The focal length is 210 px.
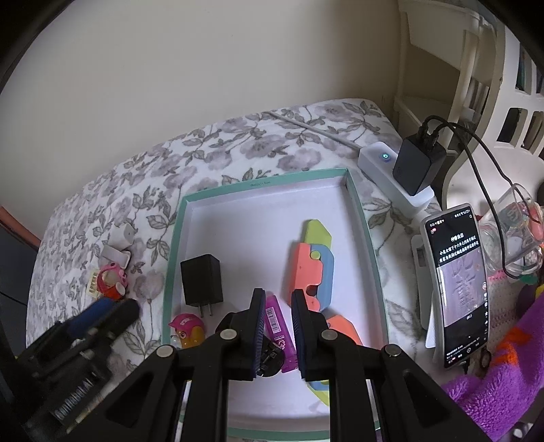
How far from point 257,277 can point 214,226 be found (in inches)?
3.80

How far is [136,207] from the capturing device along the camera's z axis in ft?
1.10

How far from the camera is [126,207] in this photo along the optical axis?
348mm

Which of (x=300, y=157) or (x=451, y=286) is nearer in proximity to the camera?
(x=451, y=286)

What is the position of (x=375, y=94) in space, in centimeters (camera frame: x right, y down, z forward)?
(23.3, -33.9, 36.1)

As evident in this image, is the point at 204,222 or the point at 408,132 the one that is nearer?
the point at 204,222

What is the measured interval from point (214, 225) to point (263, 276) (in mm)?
102

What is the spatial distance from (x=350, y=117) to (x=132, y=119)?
50.1 cm

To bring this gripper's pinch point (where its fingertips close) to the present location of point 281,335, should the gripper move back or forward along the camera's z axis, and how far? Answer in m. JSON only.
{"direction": "forward", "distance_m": 0.057}

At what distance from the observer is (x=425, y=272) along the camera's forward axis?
0.627 feet

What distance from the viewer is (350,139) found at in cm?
30.6

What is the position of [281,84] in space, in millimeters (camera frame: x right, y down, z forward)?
(12, -326, 351)

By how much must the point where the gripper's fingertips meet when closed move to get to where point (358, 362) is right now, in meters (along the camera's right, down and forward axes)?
(0.027, 0.006, -0.070)

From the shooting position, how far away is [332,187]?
265 millimetres

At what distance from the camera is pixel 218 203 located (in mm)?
288

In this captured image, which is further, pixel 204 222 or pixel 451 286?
pixel 204 222

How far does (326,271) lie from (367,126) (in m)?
0.29

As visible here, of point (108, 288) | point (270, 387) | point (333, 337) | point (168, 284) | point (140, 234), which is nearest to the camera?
point (333, 337)

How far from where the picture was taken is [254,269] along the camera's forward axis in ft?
0.77

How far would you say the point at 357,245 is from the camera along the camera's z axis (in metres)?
0.22

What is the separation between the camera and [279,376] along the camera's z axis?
0.18m

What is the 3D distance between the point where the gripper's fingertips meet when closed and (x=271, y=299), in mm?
81

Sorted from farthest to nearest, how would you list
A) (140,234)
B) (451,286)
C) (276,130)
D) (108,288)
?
(276,130), (140,234), (108,288), (451,286)

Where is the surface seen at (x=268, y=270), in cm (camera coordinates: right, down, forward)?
(-0.9, 3.5, 23.2)

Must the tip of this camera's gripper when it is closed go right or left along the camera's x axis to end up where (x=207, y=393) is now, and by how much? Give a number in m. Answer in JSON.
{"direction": "left", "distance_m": 0.022}

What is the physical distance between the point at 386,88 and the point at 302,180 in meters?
0.36

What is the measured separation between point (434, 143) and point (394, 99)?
0.34 meters
